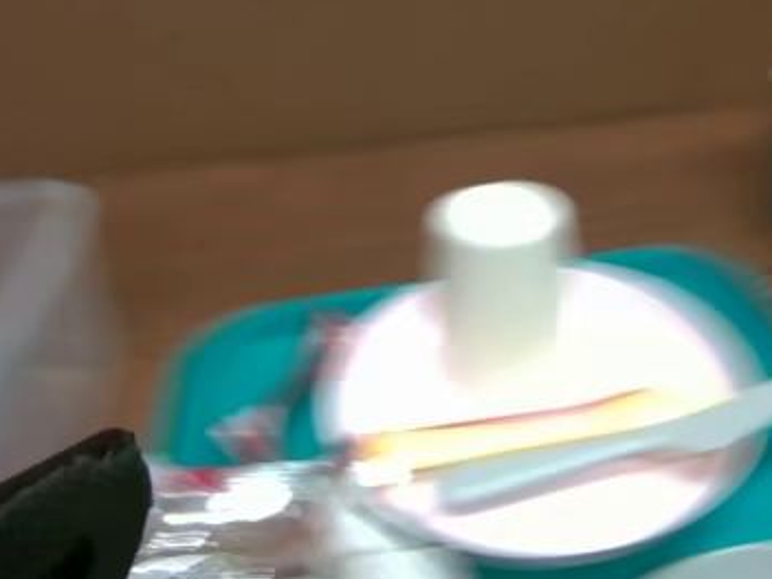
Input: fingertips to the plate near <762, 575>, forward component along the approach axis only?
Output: 3.7 in.
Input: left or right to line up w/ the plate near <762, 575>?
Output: Right.
